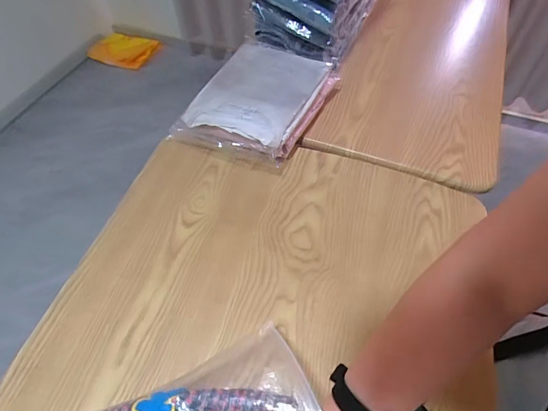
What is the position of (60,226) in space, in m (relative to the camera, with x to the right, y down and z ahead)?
(-0.859, 0.086, 1.461)

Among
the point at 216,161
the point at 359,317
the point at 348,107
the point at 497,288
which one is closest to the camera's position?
the point at 497,288

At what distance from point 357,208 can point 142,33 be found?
6.526ft

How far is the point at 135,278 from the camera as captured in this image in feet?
1.76

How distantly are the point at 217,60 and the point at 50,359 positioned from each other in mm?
1871

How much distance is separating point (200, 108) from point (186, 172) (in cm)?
12.0

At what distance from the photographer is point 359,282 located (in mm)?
524

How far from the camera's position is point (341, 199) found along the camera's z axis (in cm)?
61.3

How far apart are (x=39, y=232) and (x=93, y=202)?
23.5 cm

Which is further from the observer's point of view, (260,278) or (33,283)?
(33,283)

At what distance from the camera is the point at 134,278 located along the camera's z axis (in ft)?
1.76

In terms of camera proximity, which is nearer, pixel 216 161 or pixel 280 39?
pixel 216 161

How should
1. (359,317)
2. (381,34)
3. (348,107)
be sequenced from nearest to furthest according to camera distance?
(359,317) < (348,107) < (381,34)

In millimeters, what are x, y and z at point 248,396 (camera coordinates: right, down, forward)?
(-28, 208, 396)

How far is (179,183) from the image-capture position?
25.21 inches

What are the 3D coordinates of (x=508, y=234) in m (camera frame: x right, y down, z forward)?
(0.172, 0.021, 0.265)

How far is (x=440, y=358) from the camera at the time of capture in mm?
322

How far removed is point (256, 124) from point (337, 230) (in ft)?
0.75

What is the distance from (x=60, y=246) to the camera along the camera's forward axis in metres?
1.43

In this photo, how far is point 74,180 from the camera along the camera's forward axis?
157.2 cm

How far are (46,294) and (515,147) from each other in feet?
6.87

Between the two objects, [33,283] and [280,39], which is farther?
[33,283]

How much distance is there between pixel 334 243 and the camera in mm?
557
